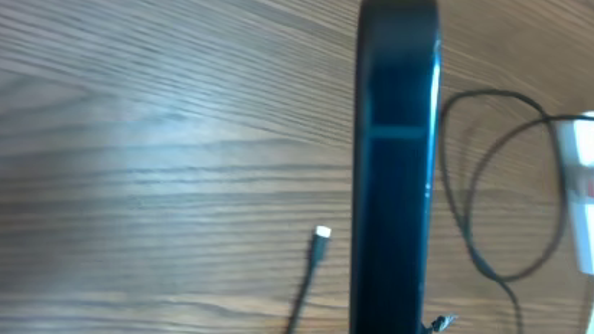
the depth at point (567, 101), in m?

Approximately 0.537 m.

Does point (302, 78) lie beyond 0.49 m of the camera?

nope

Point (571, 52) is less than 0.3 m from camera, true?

nope

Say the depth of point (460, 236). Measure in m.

Approximately 0.449 m.

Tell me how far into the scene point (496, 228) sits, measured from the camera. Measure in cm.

Approximately 47.5 cm.

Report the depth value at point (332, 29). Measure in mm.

Estimated at 379 mm.

